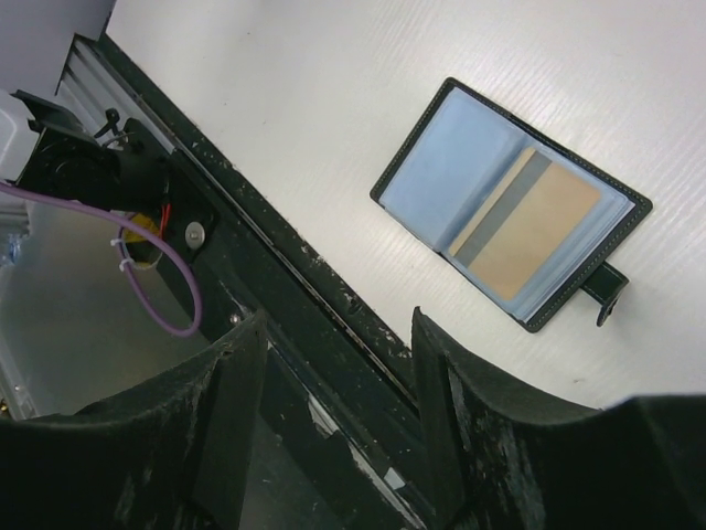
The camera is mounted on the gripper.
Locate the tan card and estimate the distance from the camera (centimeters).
<534, 239>, 27.1 cm

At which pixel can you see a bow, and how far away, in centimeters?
This image doesn't seem to have a bow in it.

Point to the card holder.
<441, 181>

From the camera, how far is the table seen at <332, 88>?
Depth: 36.2 cm.

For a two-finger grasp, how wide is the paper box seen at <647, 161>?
I don't see any paper box in this image.

